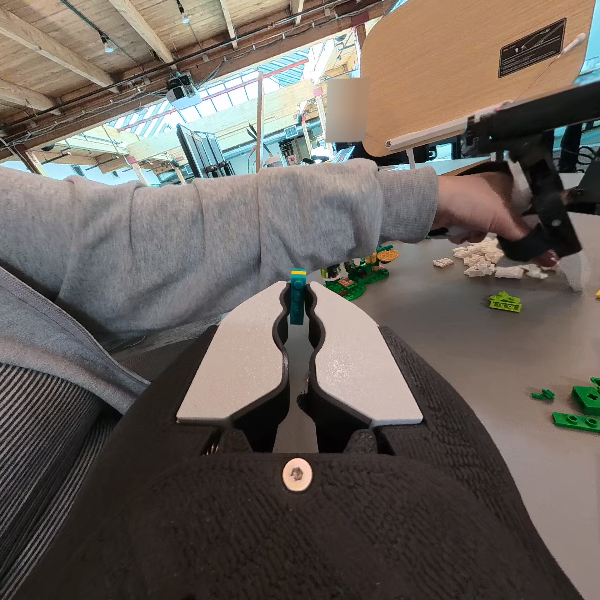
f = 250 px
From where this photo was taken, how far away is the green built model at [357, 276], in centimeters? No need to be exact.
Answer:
Estimated at 39 centimeters.
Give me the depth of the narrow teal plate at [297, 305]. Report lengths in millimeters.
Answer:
Approximately 141 millimeters.
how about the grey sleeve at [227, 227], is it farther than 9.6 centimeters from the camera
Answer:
Yes
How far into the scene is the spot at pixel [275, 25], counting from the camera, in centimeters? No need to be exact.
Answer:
435 centimeters.
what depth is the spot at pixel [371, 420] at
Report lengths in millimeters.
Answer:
The spot at pixel [371, 420] sits about 63 millimeters away.
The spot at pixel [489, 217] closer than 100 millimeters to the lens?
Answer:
No
